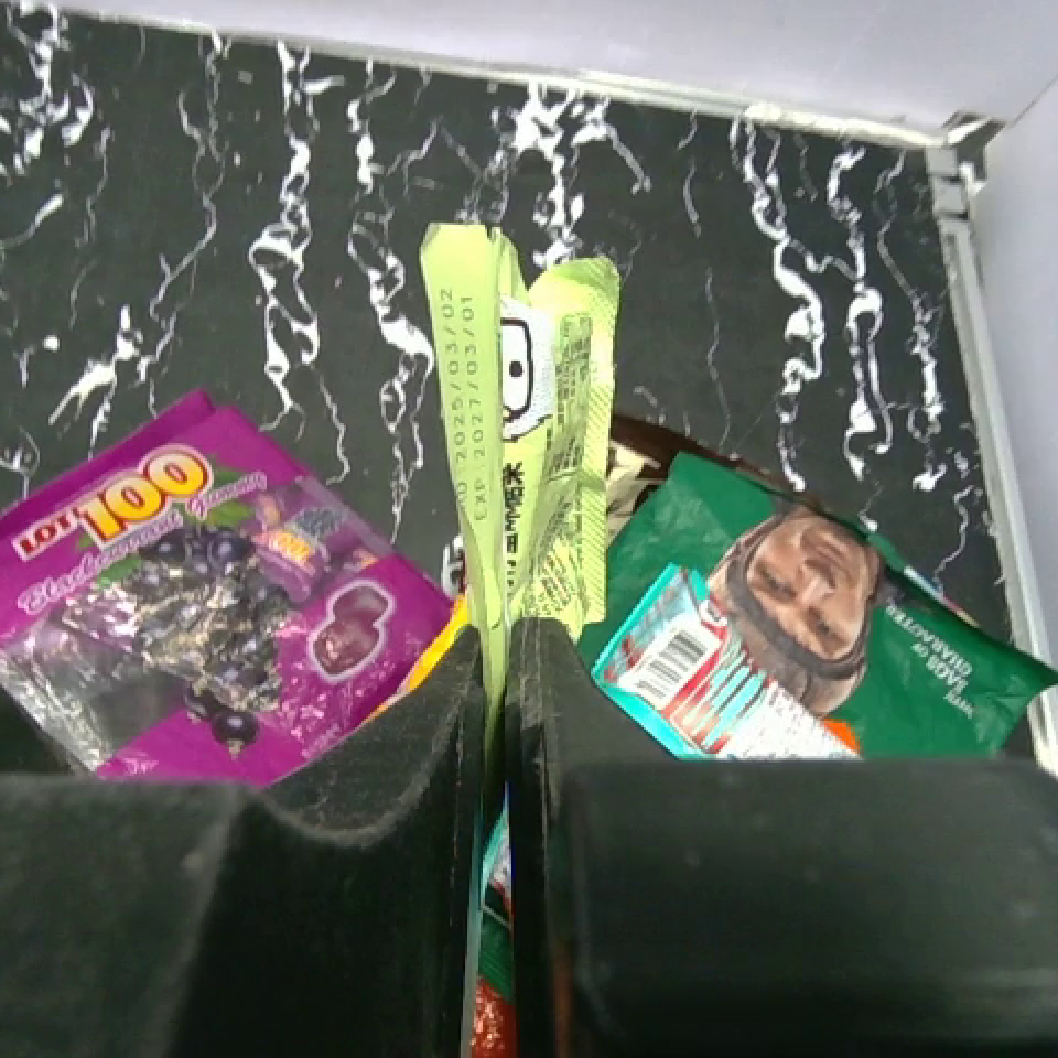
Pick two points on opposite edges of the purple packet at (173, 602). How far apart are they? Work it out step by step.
Physical size ≈ 12.5 cm
Endpoints: (46, 732), (302, 471)
Apparent size = √((302 − 46)² + (732 − 471)²) = 366 px
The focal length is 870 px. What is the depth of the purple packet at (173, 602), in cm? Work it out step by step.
Distance from the camera = focal length × physical size ÷ apparent size = 870 × 12.5 ÷ 366 = 29.7 cm
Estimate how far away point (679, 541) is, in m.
0.347
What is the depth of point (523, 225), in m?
0.460
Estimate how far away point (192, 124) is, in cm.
43.6
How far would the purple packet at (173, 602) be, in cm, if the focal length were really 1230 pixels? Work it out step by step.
Distance from the camera = focal length × physical size ÷ apparent size = 1230 × 12.5 ÷ 366 = 42.0 cm
